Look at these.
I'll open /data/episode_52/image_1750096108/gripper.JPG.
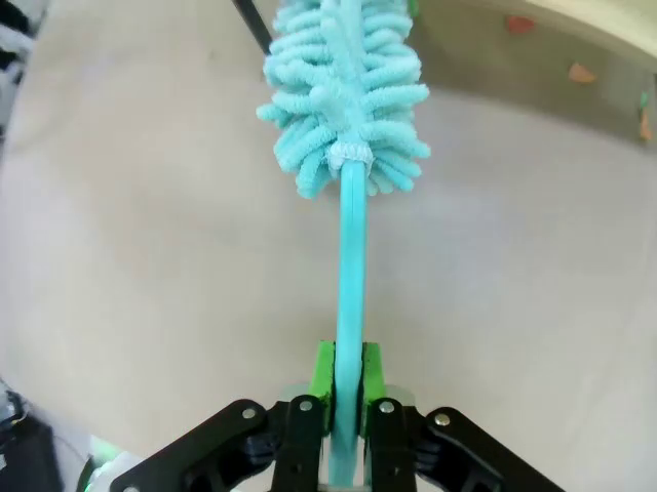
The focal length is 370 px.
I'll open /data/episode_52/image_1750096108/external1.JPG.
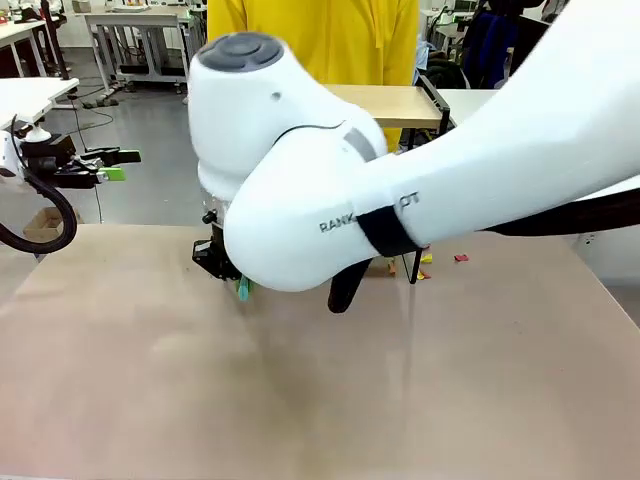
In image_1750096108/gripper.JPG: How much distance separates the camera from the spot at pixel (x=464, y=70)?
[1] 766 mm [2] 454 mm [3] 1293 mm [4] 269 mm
4
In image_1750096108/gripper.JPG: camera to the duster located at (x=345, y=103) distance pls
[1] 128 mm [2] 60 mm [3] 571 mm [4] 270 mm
1
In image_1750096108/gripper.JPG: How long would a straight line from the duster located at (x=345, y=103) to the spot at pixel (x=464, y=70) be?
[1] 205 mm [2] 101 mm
1
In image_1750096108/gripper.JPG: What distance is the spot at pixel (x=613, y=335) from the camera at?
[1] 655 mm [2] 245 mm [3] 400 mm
2
